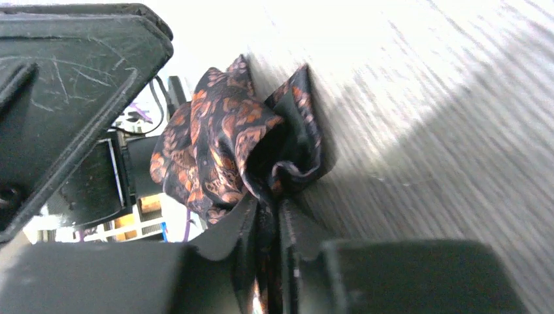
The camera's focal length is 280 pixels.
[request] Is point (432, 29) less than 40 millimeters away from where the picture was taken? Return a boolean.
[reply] False
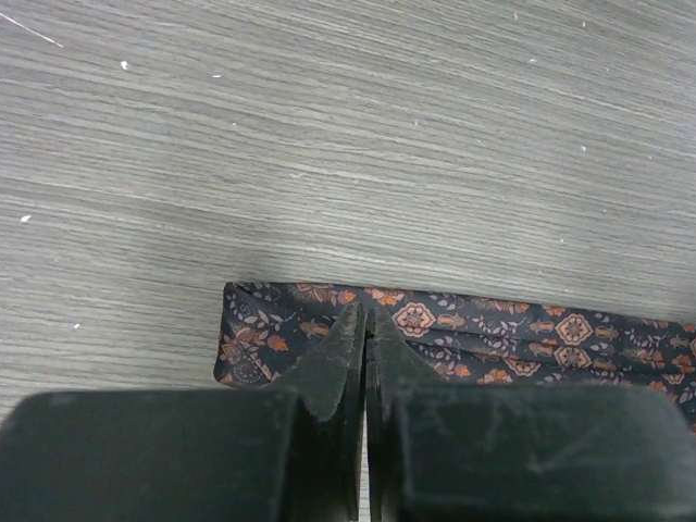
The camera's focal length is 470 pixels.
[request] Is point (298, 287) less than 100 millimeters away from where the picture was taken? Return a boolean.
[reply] False
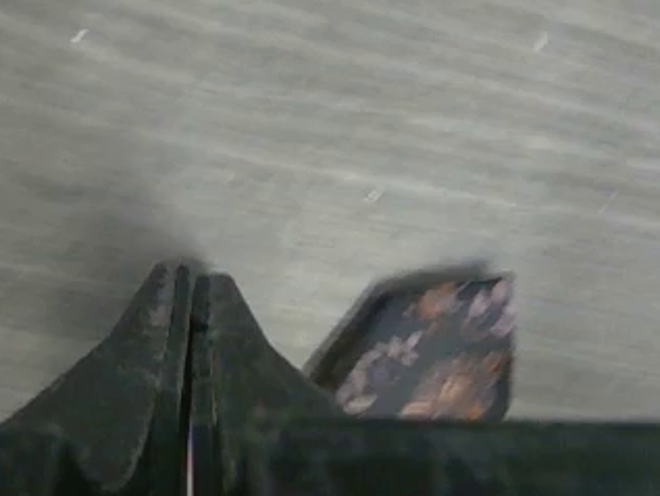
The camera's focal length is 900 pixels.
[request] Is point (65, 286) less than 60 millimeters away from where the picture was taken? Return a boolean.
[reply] False
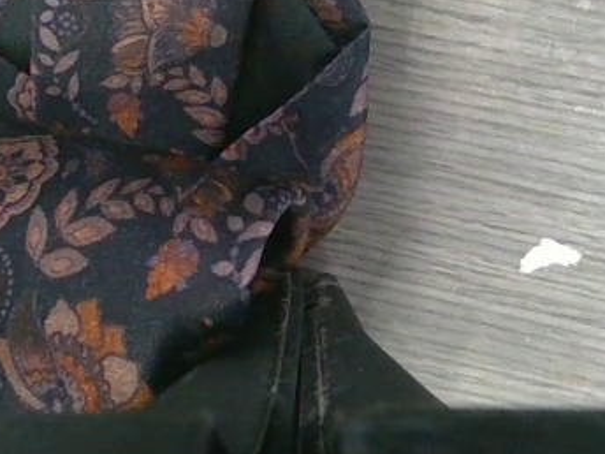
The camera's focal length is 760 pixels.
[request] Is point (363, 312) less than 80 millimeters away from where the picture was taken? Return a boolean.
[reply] False
